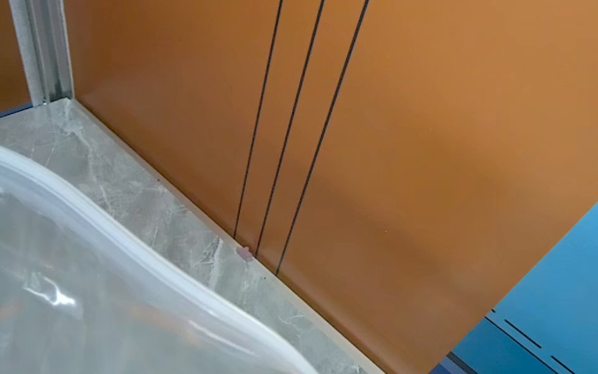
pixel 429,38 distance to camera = 287 mm
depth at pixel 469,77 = 281 mm
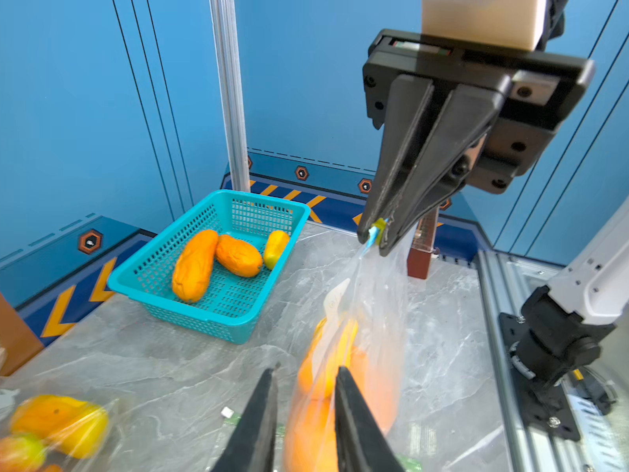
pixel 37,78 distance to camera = 368 mm
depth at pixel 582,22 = 458 mm
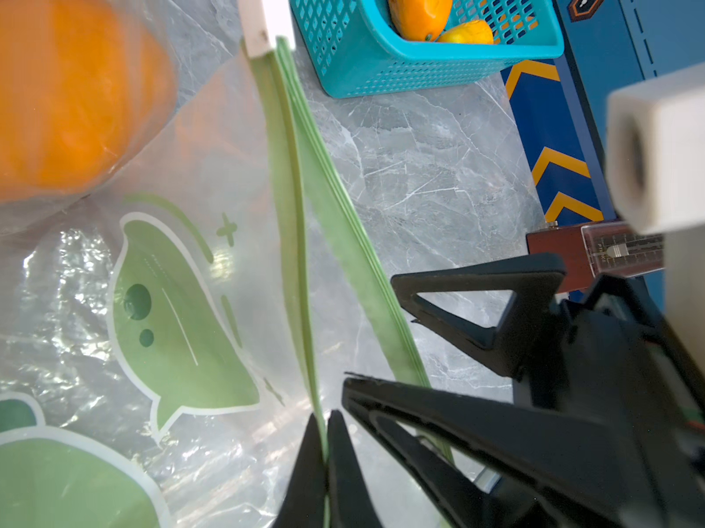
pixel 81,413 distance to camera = 155 mm
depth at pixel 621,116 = 77 mm
